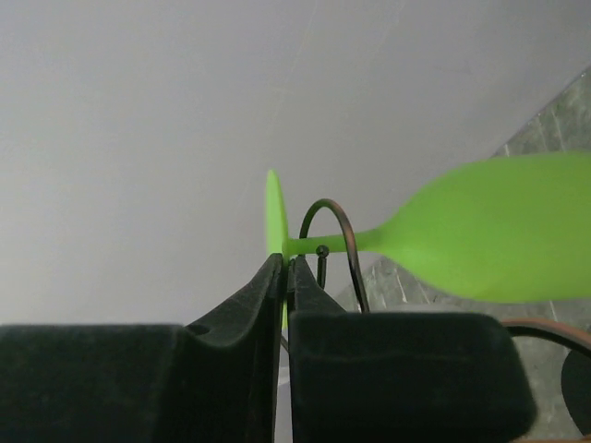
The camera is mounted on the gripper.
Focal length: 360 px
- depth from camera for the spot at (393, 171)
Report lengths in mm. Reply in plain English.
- Maybe 455mm.
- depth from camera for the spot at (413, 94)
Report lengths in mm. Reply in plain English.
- Maybe 352mm.
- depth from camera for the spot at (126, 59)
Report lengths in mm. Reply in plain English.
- Maybe 260mm.
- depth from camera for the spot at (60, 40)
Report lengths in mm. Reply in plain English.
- Maybe 240mm.
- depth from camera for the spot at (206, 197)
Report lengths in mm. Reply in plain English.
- Maybe 421mm.
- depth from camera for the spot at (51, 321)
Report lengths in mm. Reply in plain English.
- Maybe 621mm.
